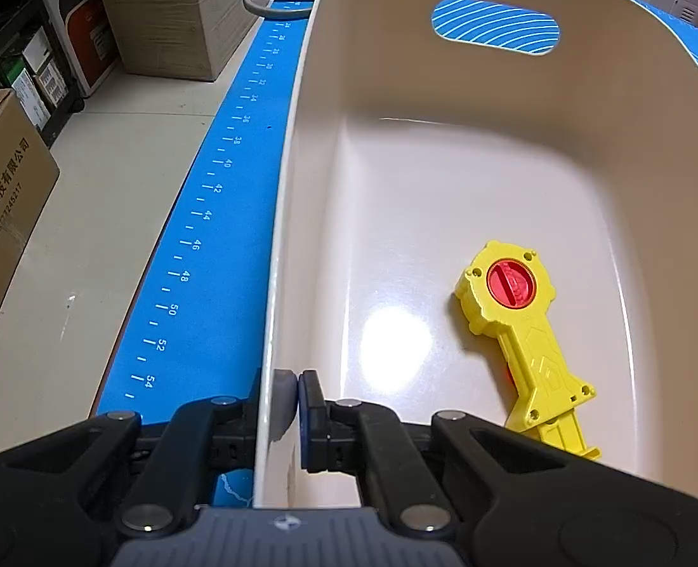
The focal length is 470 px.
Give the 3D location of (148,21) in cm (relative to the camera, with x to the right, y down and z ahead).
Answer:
(-40.4, -54.8, 81.3)

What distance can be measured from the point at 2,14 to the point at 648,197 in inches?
39.75

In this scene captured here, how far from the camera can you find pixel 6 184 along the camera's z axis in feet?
2.098

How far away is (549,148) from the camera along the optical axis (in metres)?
0.294

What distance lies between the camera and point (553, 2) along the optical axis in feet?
0.727

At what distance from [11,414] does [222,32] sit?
2.804 ft

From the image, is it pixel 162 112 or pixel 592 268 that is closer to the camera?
pixel 592 268

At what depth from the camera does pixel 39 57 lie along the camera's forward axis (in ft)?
2.365

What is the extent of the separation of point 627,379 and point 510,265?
95mm

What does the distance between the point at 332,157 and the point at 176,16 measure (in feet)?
2.588

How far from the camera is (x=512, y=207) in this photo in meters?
0.271

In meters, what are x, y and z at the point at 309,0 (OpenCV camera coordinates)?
(-0.028, -0.245, 0.360)

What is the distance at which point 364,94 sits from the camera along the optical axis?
0.277 metres

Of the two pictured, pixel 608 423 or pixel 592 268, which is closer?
pixel 608 423

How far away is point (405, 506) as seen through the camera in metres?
0.063

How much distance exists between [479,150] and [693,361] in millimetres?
183

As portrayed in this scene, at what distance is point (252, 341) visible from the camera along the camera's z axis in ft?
0.716

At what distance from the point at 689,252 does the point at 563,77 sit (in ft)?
0.442

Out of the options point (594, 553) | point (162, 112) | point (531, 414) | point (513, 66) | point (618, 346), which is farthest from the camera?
point (162, 112)

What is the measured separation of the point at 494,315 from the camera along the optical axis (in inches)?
8.46

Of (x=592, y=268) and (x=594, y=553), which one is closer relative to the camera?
(x=594, y=553)

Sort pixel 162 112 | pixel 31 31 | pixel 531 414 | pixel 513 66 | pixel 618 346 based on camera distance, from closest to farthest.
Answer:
pixel 531 414
pixel 618 346
pixel 513 66
pixel 31 31
pixel 162 112

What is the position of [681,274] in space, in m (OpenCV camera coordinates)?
(0.177, -0.003, 0.206)
